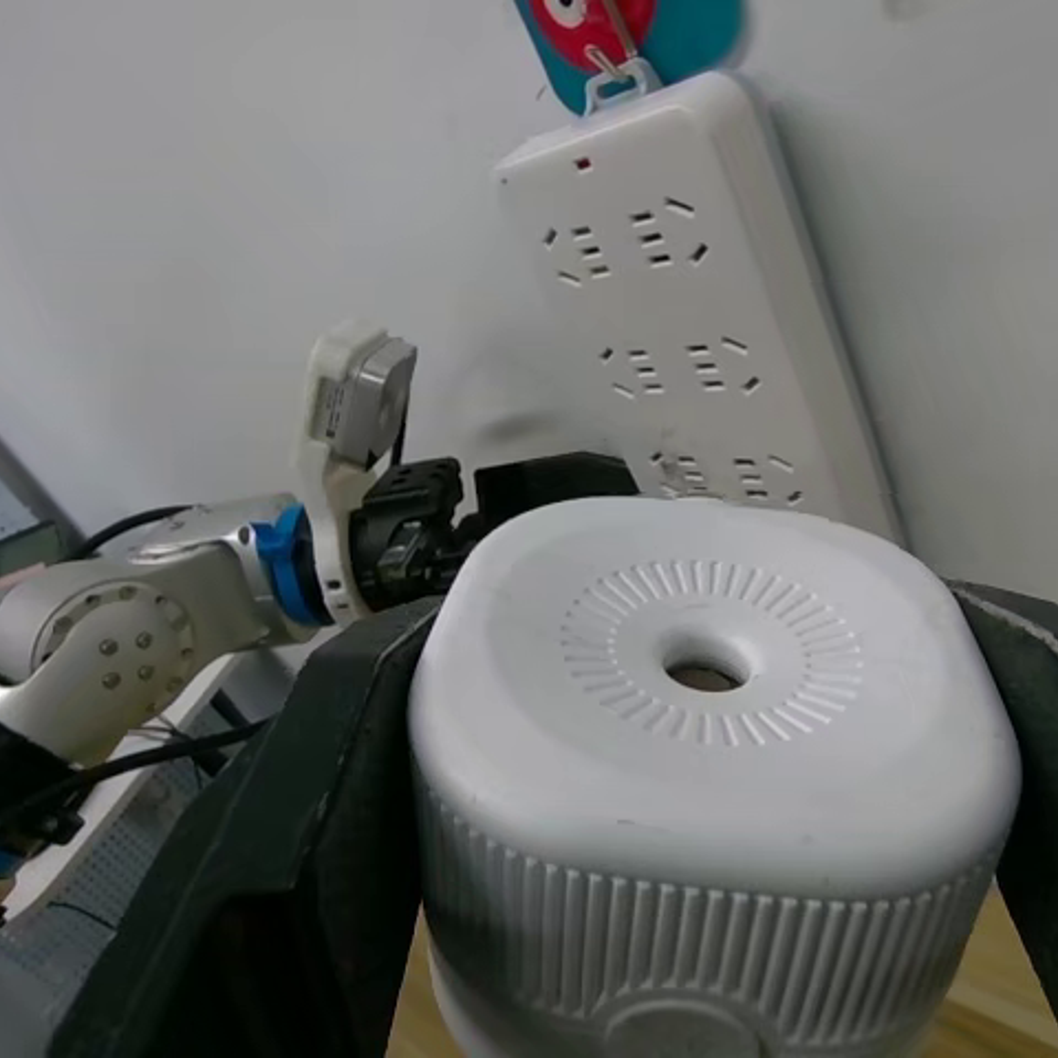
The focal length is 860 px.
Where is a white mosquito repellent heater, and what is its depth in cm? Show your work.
Position in the image: (713, 739)
Edges: (417, 778), (1017, 778)
Apparent size = 1017 - 417 = 600 px
Physical size ≈ 5.0 cm
Depth = focal length · physical size / apparent size = 860 · 5.0 / 600 = 7.2 cm
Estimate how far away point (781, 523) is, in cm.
10.8
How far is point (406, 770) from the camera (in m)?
0.079
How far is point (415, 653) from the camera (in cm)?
8.6
